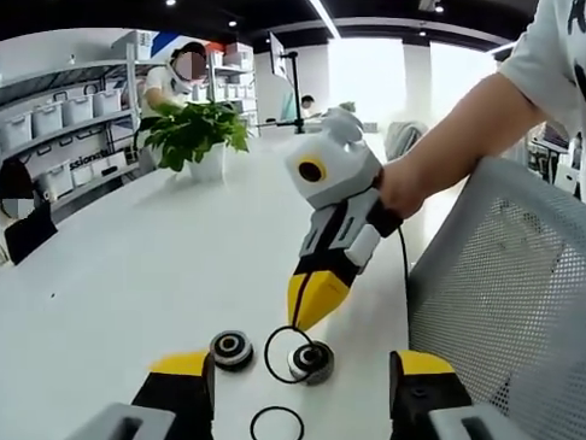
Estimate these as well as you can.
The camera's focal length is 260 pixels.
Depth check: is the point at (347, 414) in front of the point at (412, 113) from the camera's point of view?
yes
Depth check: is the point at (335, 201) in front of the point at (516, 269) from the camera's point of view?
no
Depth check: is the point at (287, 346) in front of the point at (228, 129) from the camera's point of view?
yes
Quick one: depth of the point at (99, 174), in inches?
76.4 inches
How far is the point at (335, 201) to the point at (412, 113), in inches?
213.4 inches
